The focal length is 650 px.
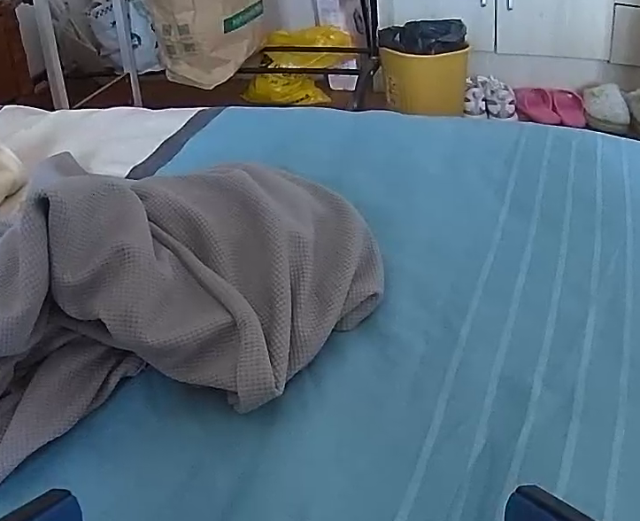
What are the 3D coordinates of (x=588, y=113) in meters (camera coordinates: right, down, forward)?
(0.716, -0.408, 1.646)

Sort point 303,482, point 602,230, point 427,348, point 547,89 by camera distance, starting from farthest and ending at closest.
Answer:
point 547,89 > point 602,230 > point 427,348 > point 303,482

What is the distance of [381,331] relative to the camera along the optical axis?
375mm

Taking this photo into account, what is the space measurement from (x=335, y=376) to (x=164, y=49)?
1469mm

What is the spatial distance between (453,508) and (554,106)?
5.301 feet

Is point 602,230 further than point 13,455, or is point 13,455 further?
point 602,230

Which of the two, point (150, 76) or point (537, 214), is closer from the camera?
point (537, 214)

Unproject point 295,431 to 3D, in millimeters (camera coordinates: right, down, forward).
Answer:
(-12, 84, 319)

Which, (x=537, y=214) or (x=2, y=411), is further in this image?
(x=537, y=214)

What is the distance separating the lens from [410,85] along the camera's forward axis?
153.7cm

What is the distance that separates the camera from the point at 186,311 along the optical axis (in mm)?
337

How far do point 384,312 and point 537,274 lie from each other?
0.106 meters

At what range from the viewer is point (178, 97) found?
1.751 metres

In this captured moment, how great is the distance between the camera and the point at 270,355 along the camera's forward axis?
0.330 meters

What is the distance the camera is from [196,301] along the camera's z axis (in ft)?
1.131

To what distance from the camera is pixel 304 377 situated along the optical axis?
1.148 ft

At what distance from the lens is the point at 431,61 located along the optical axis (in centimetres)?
148.7

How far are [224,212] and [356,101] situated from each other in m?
1.399

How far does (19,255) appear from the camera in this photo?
1.058ft

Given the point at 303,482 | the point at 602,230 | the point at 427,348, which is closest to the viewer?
the point at 303,482

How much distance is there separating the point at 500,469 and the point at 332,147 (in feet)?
1.243

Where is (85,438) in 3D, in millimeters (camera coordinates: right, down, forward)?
(-125, 93, 328)

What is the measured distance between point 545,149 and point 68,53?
1.660 m
